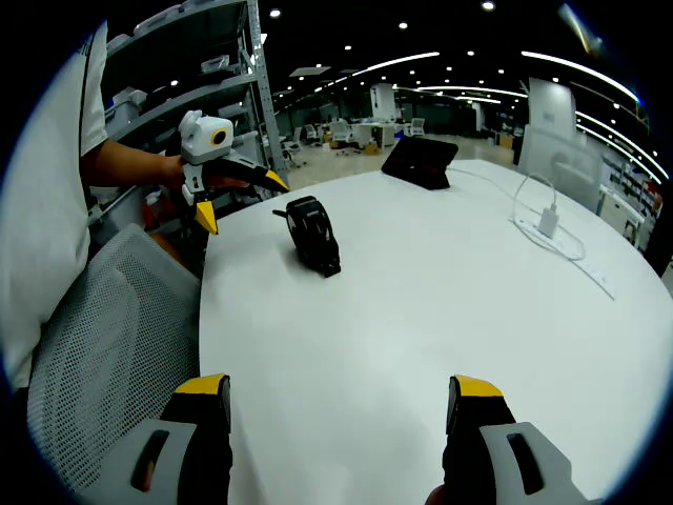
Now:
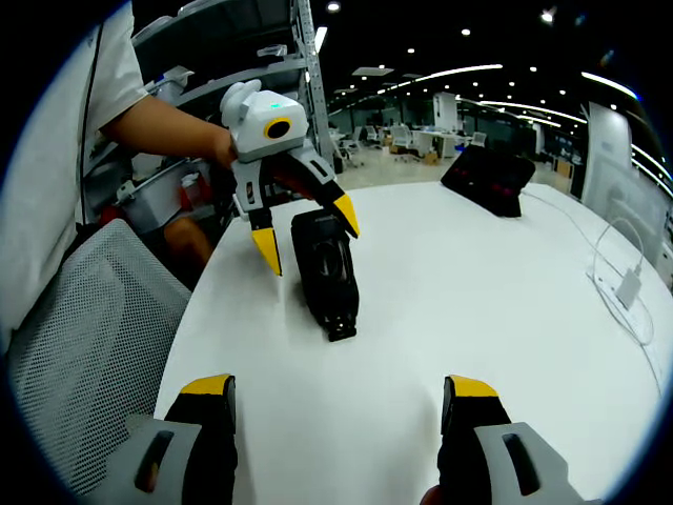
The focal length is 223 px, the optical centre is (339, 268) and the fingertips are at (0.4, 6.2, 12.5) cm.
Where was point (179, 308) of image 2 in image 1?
[194, 298]
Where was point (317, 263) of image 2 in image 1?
[311, 229]
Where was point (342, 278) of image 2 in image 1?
[327, 238]
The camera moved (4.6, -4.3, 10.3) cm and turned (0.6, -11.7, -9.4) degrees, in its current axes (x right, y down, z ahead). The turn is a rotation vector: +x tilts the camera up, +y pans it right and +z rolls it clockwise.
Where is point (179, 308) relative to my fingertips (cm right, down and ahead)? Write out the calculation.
Match in image 1: (194, 298)
Lens distortion: too large to triangulate
Estimated depth ≈ 25.0 cm
Right of the camera ≈ -22.4 cm
Down from the camera ≈ 5.7 cm
Offset = (right, down, depth) - fingertips = (-22.4, 5.7, 25.0) - (0.4, 6.2, 12.5) = (-22.8, -0.5, 12.5) cm
Would the fingertips close on that exact spot? no
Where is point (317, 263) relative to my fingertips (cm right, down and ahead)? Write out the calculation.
Match in image 1: (311, 229)
Lens distortion: small
Corrected for the turn = (311, 229) rotated by (-0.6, 11.7, 9.4) degrees = (363, 231)
Parallax in x = 363 - 317 = 46 px
Pixels from centre = 363 - 339 = 24 px
Depth = (focal length · move right - pixels from centre · move ahead) / parallax = (223 · 4.6 - 24 · 10.3) / 46 = (1025.8 - 247.2) / 46 = 778.6 / 46 = 16.9 cm
Right of the camera = (x - centre x) · depth / focal length = (317 - 339) · 16.9 / 223 = -1.7 cm
Down from the camera = (y - centre y) · depth / focal length = (263 - 268) · 16.9 / 223 = -0.4 cm
Offset = (right, down, depth) - fingertips = (-1.7, -0.4, 16.9) - (0.4, 6.2, 12.5) = (-2.1, -6.6, 4.4) cm
Would the fingertips close on that exact spot? no
